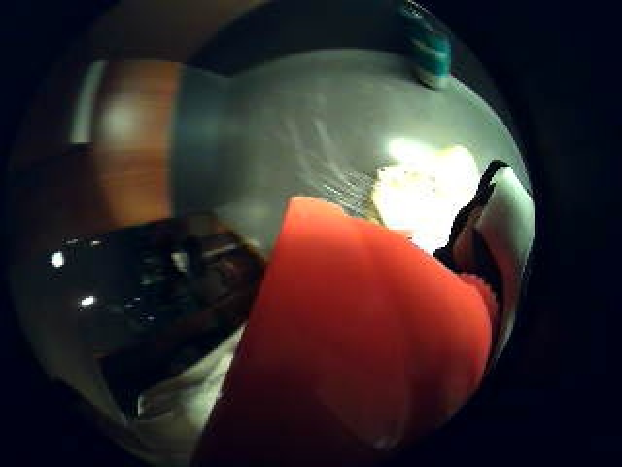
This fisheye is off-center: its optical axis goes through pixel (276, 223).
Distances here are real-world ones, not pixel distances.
- line length the spot at 179,176 to the spot at 263,107: 0.416 meters.
- the spot at 288,117 range from camera: 0.345 meters.
- depth to the spot at 179,176: 0.535 meters.
- Euclidean distance the spot at 251,185 to the spot at 358,111: 0.369 meters.
- point-to-point distance the spot at 271,244–the spot at 395,158: 0.404 meters.
- distant one of the spot at 395,158, the spot at 271,244: The spot at 271,244.
